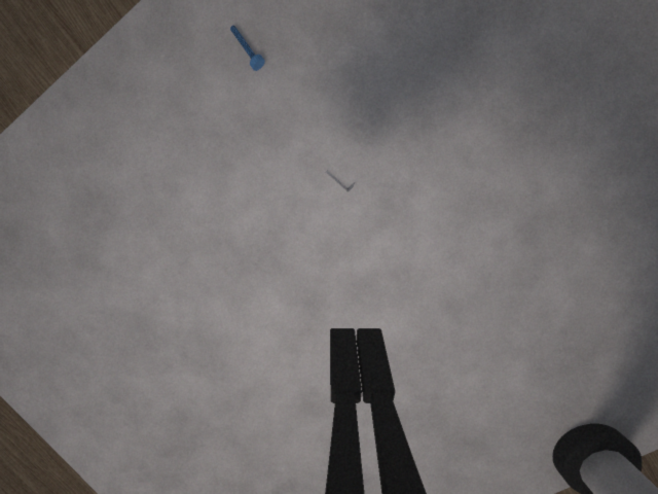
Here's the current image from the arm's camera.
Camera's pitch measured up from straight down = 12°
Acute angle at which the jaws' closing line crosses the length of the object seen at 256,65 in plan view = 53°
